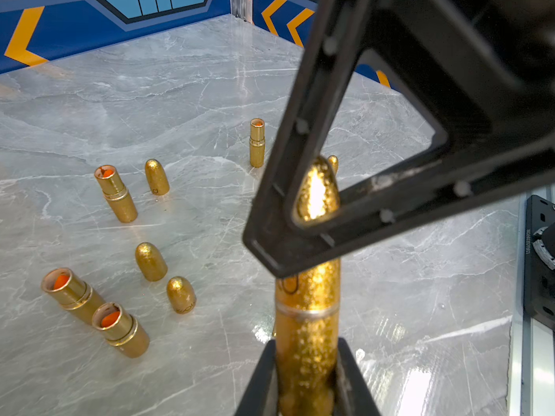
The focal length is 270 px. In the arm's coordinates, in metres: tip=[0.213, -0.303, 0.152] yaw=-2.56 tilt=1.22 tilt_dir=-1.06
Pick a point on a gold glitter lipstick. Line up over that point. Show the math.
Gold glitter lipstick: at (308, 339)
Where the gripper would land: (308, 351)
Gap right in the picture ≈ -0.004 m
Gap up in the picture ≈ -0.003 m
Picture right, in the arm's axes = (cos(yaw), sin(yaw)) = (cos(-2.56), sin(-2.56)) = (-0.836, -0.549)
Picture up, in the arm's axes = (-sin(yaw), cos(yaw)) = (0.549, -0.836)
Move = gap right * picture right + gap up * picture up = -0.004 * (-0.836, -0.549) + (-0.003) * (0.549, -0.836) = (0.002, 0.005) m
Goal = tip + move = (0.213, -0.303) + (0.002, 0.005) = (0.215, -0.298) m
Length of the move = sqrt(0.002^2 + 0.005^2) = 0.005 m
Lined up before the move (within 0.02 m)? 0.005 < 0.02, so yes
